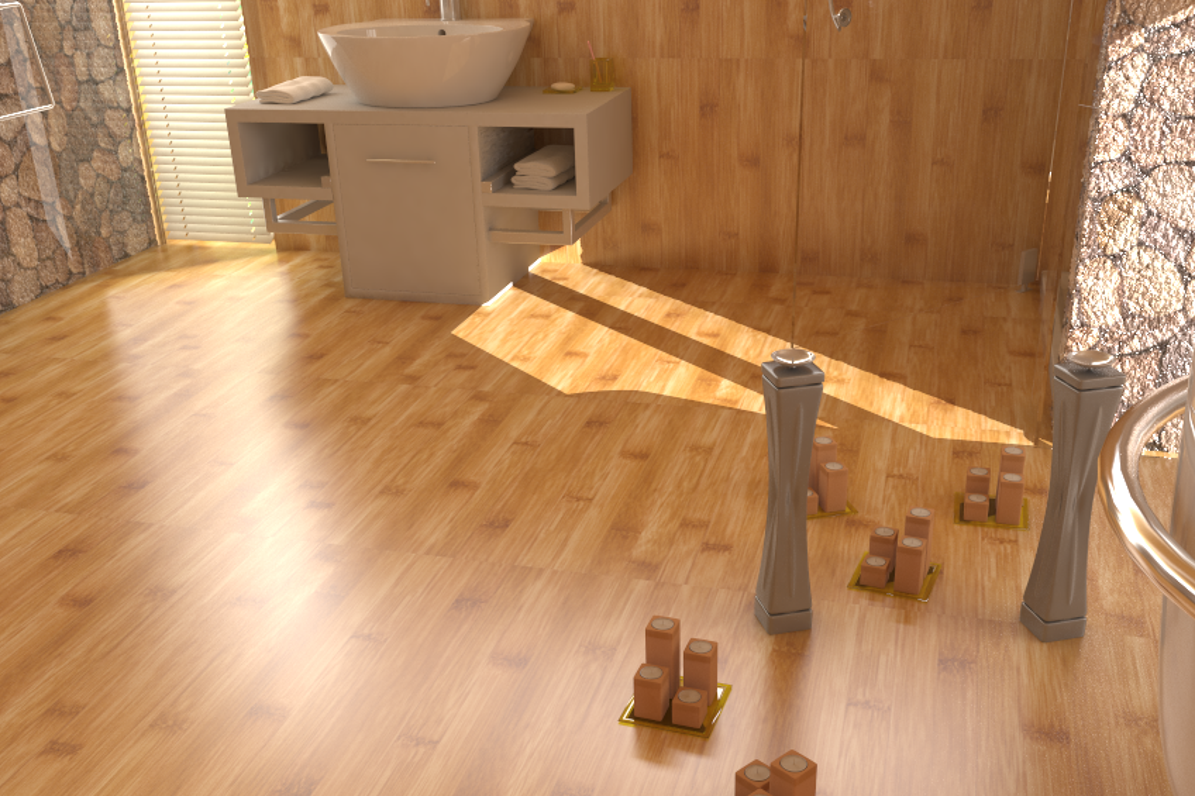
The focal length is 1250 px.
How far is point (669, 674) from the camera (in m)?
1.83
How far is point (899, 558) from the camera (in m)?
2.16
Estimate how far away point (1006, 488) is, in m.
2.37
